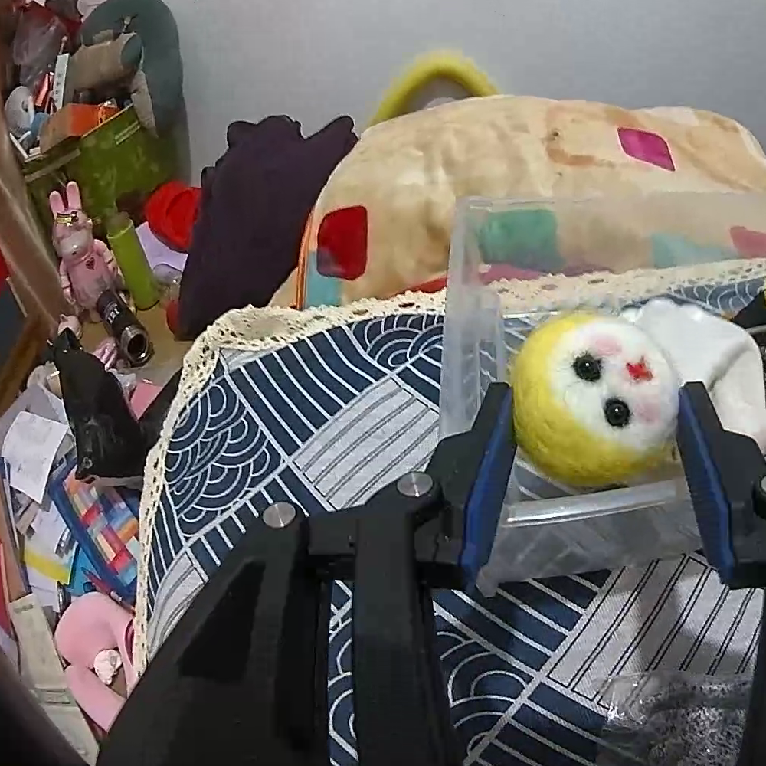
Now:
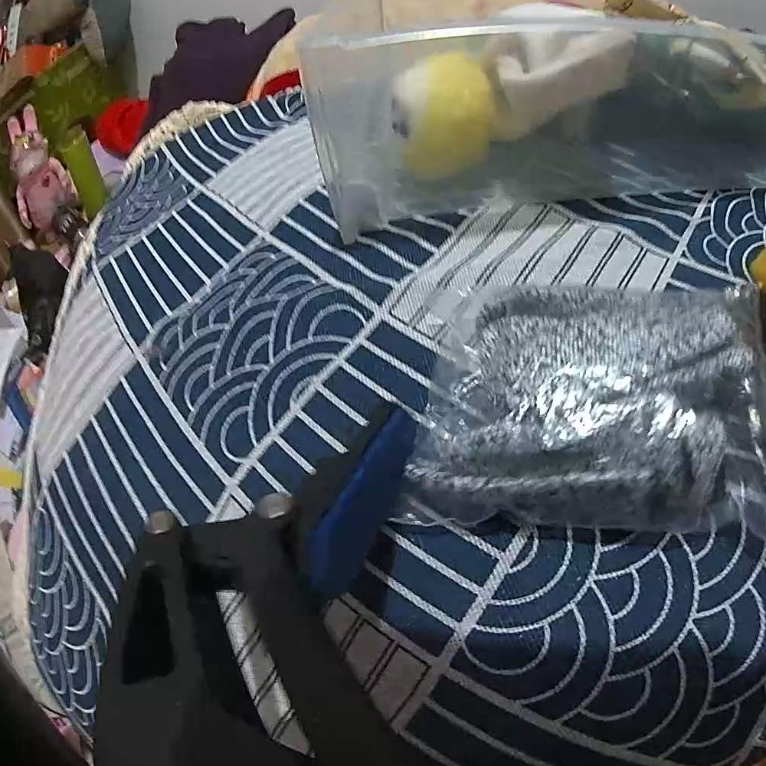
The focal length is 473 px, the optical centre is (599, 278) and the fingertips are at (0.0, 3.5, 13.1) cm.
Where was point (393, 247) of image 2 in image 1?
[539, 609]
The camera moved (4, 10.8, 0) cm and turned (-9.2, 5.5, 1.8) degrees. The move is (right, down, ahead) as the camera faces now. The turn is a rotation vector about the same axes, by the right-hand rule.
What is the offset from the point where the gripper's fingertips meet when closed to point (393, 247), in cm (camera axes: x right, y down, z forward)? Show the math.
Same point in image 1: (539, 609)
Lens distortion: too large to triangulate
Estimated depth ~ 15.5 cm
Right of the camera ~ -7.3 cm
Down from the camera ~ -1.1 cm
From the fingertips = (right, down, depth) - fingertips = (-7.3, -1.1, 15.5) - (0.0, 3.5, 13.1) = (-7.3, -4.6, 2.4) cm
Between the fingers? no
